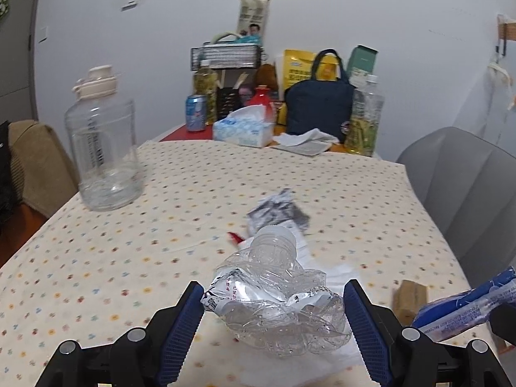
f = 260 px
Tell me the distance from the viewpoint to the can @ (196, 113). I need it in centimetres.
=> 70.3
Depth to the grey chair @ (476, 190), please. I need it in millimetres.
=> 548
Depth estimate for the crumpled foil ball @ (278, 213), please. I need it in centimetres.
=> 29.7
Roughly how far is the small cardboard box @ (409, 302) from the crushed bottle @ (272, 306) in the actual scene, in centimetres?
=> 18.8
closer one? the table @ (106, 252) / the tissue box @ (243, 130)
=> table
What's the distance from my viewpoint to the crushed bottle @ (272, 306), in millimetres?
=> 102
